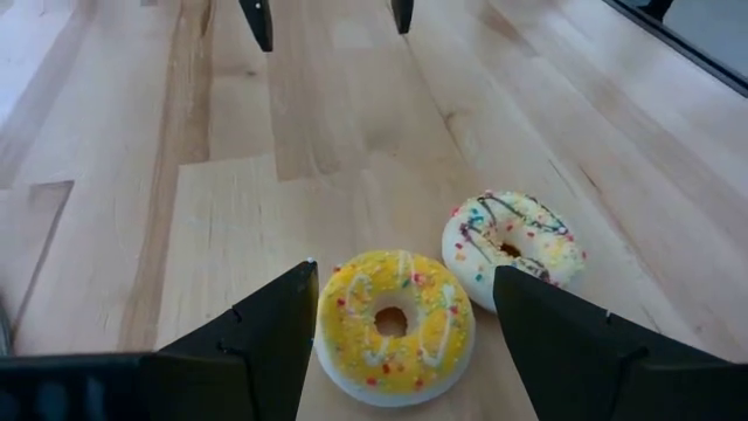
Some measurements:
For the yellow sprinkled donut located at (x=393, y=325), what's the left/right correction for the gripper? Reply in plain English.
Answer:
It's 0.5cm left.
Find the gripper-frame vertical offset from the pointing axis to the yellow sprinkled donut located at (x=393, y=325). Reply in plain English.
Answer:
Around 1.7cm down, I think.
